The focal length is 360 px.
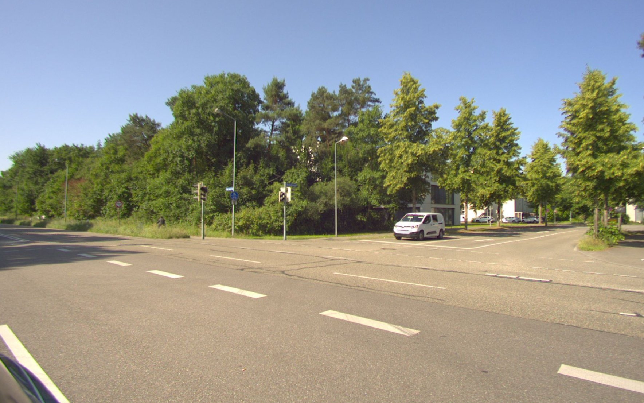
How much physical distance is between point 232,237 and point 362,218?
50.8 ft

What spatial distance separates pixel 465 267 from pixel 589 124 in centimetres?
1855

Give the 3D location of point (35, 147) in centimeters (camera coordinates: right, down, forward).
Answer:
(-5845, -1061, 7424)

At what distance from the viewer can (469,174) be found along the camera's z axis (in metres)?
36.2

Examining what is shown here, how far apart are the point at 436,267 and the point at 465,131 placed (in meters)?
31.2

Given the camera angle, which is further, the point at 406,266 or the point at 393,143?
the point at 393,143

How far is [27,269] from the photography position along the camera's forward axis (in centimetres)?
964

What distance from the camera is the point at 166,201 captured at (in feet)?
114

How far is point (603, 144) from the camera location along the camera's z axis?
903 inches

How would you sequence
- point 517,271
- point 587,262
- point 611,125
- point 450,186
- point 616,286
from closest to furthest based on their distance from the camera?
point 616,286
point 517,271
point 587,262
point 611,125
point 450,186

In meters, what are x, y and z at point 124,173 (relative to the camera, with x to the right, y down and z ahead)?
(-23.93, -3.28, 43.91)

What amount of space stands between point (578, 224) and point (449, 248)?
6492 centimetres

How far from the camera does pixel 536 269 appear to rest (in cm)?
1111

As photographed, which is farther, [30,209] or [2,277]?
[30,209]

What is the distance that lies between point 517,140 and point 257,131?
104 ft

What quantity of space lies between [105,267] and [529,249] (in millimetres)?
19351

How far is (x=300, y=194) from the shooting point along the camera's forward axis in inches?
1164

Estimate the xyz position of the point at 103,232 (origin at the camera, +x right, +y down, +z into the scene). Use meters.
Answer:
(-17.89, 2.50, 29.68)

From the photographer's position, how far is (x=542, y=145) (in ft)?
174

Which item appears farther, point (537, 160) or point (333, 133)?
point (537, 160)

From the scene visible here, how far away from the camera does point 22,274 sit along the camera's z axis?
880 cm

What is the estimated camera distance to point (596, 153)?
22804 mm

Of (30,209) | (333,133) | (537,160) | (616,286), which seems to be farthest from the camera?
(30,209)
